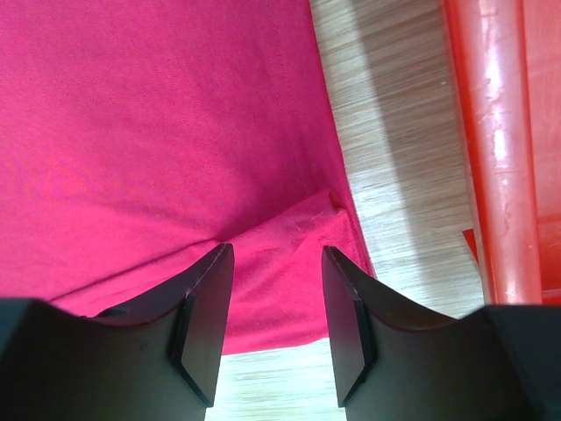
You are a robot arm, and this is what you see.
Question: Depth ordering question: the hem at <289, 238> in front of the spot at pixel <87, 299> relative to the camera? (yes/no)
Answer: yes

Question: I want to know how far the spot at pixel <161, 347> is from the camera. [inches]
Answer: 2.5 inches

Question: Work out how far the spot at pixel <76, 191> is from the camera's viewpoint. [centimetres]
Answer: 20.6 centimetres

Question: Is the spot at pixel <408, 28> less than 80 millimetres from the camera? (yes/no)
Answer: no

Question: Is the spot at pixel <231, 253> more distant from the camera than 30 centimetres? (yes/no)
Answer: no

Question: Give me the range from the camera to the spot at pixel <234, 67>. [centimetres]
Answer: 15.7 centimetres

